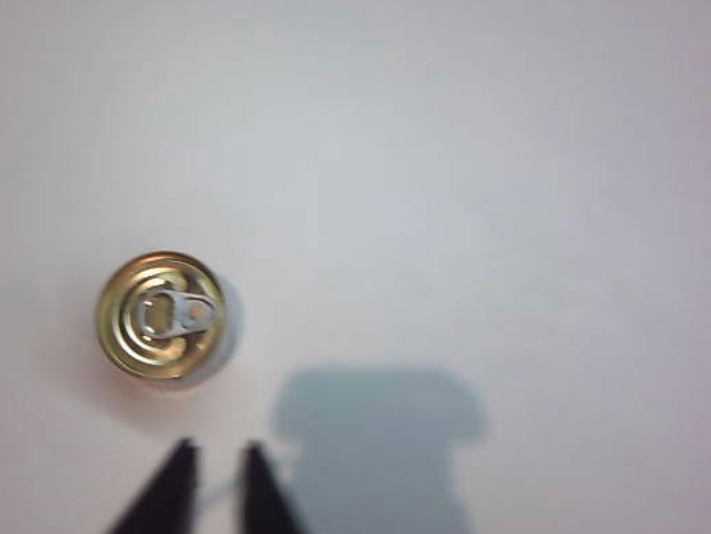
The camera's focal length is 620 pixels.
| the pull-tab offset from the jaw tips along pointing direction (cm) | 14.4 |
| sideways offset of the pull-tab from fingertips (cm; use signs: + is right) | -3.2 |
